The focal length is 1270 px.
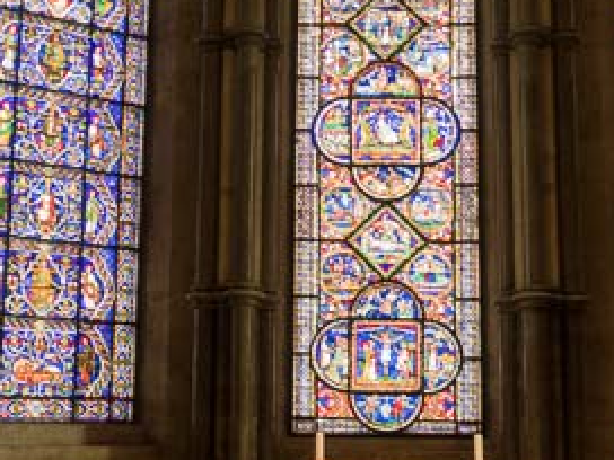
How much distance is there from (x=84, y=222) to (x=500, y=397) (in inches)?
179

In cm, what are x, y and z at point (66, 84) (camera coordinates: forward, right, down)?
(1297, -246, -149)

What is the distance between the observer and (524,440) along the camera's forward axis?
12.3m

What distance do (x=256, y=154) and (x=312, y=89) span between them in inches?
48.6

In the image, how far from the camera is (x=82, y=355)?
12.7m

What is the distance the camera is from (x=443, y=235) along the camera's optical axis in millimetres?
13343

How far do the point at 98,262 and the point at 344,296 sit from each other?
2553 mm

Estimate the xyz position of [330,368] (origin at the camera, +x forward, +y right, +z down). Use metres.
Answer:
(13.11, 0.24, 1.42)

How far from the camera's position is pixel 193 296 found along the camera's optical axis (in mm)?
12661

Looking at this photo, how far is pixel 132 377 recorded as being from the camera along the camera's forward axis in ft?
42.8

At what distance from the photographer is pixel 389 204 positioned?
13.4 meters

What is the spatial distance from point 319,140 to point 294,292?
1.64 m

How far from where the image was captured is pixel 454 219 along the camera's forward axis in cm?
1338

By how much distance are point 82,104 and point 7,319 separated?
2.39m

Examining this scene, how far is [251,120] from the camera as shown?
12.9 metres

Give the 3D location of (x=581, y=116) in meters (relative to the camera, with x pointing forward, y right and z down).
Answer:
(13.23, 2.84, -1.18)

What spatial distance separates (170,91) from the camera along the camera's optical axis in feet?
44.5

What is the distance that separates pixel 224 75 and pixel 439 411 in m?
4.08
